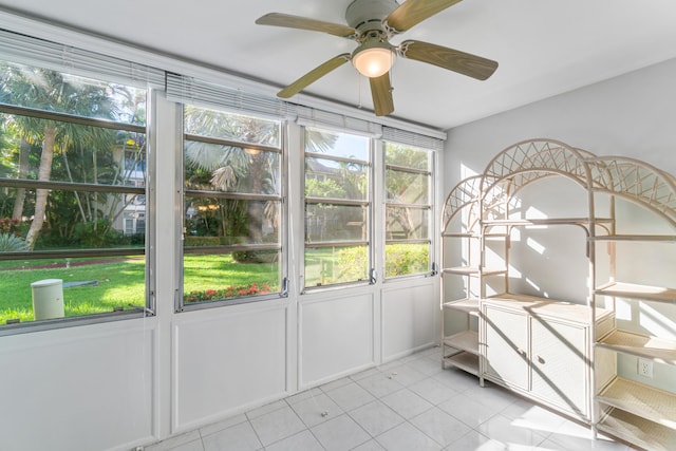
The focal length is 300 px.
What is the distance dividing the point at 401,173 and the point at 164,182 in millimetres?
2311

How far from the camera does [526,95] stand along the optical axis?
2594 mm

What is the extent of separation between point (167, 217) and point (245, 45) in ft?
4.02

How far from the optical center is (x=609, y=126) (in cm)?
229

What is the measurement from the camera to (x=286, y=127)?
2.48 meters

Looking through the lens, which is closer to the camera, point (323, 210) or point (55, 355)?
point (55, 355)

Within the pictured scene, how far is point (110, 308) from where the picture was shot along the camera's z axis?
1891mm

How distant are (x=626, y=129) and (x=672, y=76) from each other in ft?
1.25

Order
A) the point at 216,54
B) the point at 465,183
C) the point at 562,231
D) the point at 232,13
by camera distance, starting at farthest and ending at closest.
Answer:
1. the point at 465,183
2. the point at 562,231
3. the point at 216,54
4. the point at 232,13

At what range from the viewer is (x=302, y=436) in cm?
200

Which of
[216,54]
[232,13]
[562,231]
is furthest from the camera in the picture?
[562,231]

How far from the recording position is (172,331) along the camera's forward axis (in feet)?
6.63

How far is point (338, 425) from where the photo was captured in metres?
2.12

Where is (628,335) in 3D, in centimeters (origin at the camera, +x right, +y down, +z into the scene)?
(209, 79, 212)

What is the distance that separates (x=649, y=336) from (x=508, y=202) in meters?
1.36

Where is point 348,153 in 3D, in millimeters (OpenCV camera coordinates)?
(98, -700, 2879)

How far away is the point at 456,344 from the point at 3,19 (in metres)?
3.81

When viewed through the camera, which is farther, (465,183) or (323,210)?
(465,183)

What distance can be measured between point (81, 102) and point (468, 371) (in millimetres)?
3579

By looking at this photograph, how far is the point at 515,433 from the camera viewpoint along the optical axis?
2.01 meters

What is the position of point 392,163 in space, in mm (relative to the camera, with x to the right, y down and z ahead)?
(593, -680, 3221)

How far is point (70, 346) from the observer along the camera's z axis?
5.69ft

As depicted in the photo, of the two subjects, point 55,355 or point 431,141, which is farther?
point 431,141
